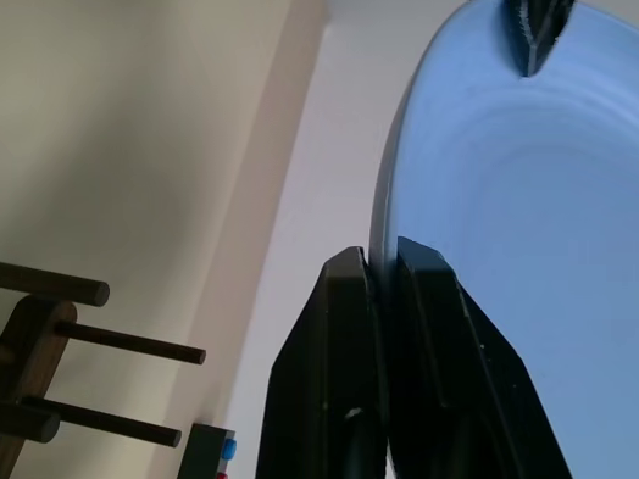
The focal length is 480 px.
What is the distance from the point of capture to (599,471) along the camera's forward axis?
113 mm

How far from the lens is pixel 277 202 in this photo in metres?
0.70

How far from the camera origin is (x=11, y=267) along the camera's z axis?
15.5 cm

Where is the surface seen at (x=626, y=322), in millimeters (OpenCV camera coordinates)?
(88, 24, 136)

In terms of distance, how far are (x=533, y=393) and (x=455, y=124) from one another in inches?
3.48

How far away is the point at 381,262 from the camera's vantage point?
0.08m

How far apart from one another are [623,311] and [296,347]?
114 mm

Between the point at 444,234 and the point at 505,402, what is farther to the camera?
the point at 444,234

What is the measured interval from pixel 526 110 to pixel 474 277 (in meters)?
0.07

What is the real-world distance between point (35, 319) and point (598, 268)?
24.6 centimetres

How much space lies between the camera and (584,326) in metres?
0.13

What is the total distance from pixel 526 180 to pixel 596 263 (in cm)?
3.3

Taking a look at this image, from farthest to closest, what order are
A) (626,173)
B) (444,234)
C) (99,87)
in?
(99,87), (626,173), (444,234)

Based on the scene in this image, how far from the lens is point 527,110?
0.504 feet

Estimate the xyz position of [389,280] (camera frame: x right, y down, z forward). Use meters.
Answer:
(0.012, 0.007, 0.082)

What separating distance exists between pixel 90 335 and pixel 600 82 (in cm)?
25.2

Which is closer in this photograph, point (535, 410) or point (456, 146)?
point (535, 410)

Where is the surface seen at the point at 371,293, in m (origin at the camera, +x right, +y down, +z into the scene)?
(0.008, 0.008, 0.077)

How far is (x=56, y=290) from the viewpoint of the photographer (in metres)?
0.15

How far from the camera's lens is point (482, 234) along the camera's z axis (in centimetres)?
12.9

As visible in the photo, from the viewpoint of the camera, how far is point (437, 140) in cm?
12.8

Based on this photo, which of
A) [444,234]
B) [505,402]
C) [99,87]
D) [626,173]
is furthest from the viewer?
[99,87]

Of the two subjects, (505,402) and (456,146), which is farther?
(456,146)
